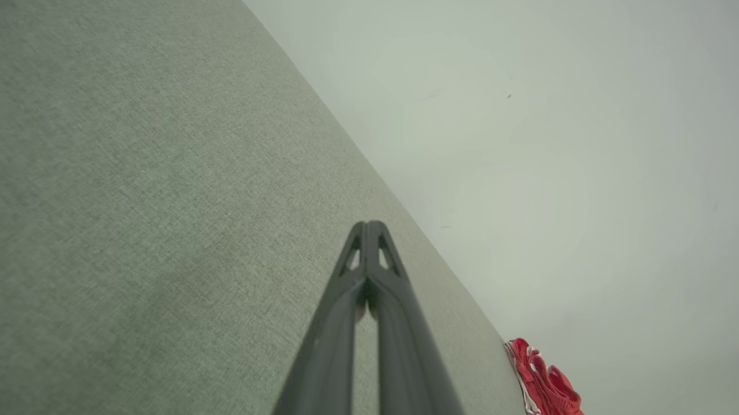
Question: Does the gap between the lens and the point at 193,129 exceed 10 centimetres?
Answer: yes

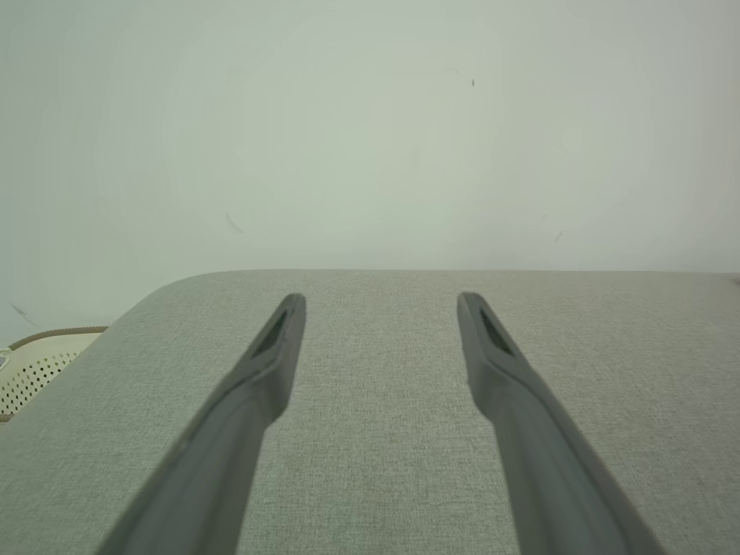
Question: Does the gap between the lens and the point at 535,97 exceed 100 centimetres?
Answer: no

